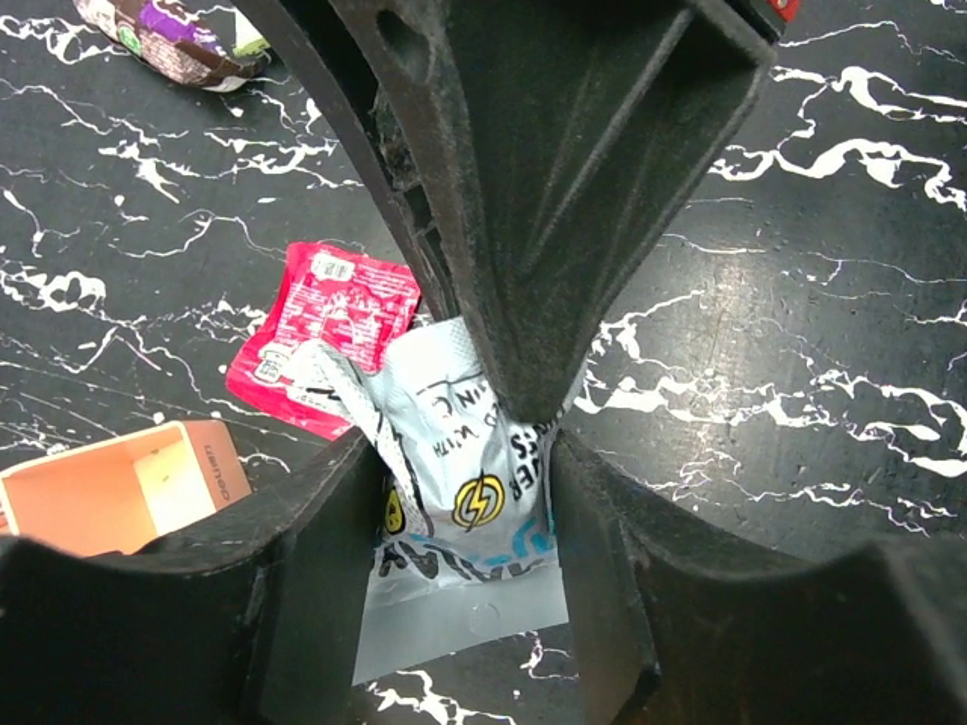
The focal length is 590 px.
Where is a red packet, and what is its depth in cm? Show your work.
Location: (348, 301)
Opposite edges: (283, 419), (364, 255)
Apparent span = sqrt((364 - 283)^2 + (419 - 255)^2) = 183 px
Actual span ≈ 10.2 cm
Distance from the camera = focal length * actual span / apparent span = 590 * 10.2 / 183 = 32.9 cm
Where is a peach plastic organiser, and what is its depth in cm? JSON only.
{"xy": [112, 494], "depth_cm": 31.7}
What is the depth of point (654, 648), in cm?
6.4
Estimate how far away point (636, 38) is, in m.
0.088
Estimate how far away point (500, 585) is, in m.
0.139
